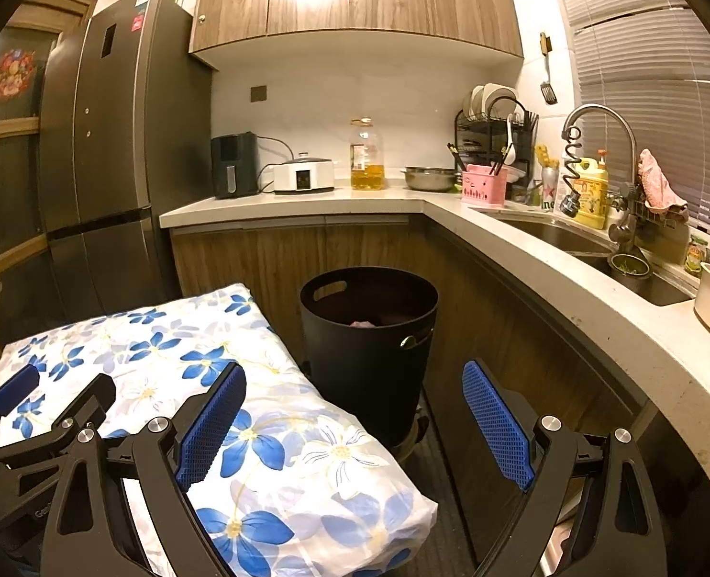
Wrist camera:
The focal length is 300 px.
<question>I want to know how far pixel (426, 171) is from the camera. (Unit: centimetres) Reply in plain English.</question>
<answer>From the viewpoint of this photo, pixel (426, 171) is 122.2 cm away.</answer>
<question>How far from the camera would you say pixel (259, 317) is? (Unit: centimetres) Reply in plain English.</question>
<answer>Pixel (259, 317) sits 55.6 cm from the camera.</answer>
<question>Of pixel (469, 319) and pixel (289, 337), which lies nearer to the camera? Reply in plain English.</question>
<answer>When pixel (469, 319) and pixel (289, 337) are compared by distance to the camera, the closer is pixel (469, 319).</answer>
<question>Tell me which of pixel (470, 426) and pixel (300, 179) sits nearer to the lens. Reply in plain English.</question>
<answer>Out of pixel (470, 426) and pixel (300, 179), closest to the camera is pixel (470, 426).</answer>
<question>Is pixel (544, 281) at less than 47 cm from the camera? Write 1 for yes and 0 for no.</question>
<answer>1</answer>
